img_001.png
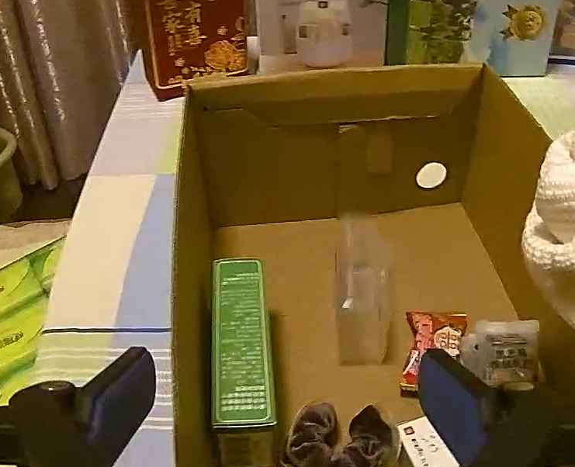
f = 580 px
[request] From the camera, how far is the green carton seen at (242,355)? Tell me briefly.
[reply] I'd say 0.298 m.
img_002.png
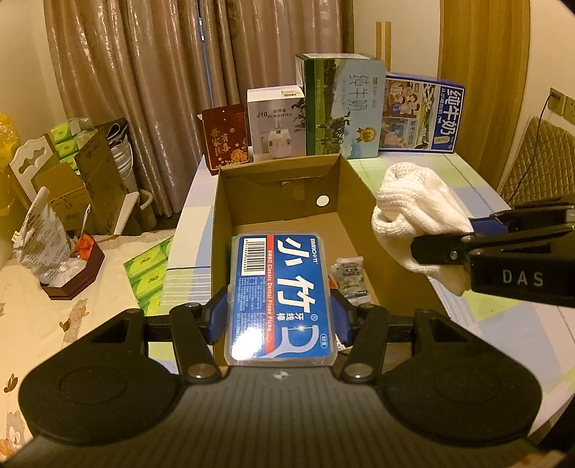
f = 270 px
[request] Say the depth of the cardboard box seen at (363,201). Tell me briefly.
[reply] 0.384 m or so.
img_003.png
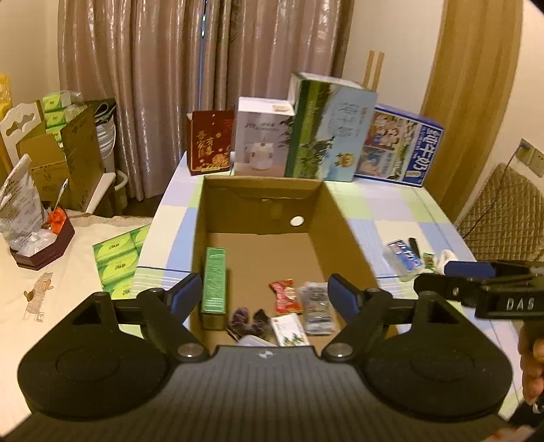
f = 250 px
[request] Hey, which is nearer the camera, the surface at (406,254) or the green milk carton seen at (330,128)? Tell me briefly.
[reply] That's the surface at (406,254).
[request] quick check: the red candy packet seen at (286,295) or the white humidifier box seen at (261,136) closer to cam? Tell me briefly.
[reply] The red candy packet is closer.
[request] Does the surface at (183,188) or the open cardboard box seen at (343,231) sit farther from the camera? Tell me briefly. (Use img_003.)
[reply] The surface at (183,188), I'd say.
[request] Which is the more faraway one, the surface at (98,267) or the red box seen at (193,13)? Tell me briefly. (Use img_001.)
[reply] The red box seen at (193,13) is the farther one.
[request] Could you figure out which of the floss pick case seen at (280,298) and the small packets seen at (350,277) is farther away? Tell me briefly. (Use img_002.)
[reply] Probably the small packets.
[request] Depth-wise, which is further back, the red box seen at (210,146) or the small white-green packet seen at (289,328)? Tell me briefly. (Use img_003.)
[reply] The red box sits farther back.
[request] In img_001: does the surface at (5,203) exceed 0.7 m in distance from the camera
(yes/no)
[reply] Yes
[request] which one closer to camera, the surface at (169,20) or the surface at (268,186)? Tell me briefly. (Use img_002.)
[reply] The surface at (268,186), it seems.
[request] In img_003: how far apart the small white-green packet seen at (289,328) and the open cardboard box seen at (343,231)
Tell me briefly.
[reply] It's about 0.163 m.
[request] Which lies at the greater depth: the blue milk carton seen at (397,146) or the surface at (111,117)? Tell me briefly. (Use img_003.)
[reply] Farther: the surface at (111,117)
